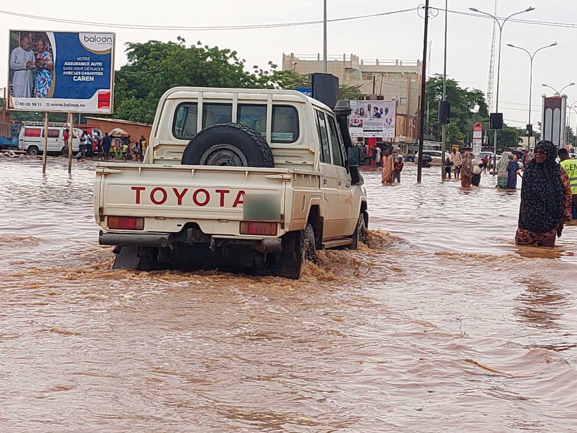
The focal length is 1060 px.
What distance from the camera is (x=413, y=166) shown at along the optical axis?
70.0 m

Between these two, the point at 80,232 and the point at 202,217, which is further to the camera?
the point at 80,232

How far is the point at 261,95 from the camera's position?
34.3 feet

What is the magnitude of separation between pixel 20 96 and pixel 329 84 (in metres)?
16.1

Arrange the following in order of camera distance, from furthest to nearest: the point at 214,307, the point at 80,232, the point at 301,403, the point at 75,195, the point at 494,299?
the point at 75,195, the point at 80,232, the point at 494,299, the point at 214,307, the point at 301,403

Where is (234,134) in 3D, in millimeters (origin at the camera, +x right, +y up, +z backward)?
(-500, 758, -9778)

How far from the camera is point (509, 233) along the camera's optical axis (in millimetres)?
17075

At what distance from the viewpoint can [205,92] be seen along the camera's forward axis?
35.0 ft

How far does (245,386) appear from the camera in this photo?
5478mm

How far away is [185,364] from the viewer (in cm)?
594

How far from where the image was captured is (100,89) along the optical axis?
36.7m

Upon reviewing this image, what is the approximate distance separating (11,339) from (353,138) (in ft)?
195

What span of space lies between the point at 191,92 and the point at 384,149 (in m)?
46.2

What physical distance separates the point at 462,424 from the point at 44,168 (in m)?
32.4

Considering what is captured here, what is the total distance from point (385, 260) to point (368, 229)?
11.1 ft

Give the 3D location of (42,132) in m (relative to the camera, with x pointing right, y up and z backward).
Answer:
(-14.03, 4.82, -60.02)

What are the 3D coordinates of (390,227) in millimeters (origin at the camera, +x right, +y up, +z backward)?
(1709, -186, -17755)

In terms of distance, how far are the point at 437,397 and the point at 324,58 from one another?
27367 millimetres

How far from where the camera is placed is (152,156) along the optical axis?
10617 millimetres

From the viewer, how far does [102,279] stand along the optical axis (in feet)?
30.5

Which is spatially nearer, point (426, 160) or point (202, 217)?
point (202, 217)

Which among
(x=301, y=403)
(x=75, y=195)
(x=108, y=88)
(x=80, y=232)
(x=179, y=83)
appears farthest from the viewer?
(x=179, y=83)

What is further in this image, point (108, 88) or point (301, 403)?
point (108, 88)
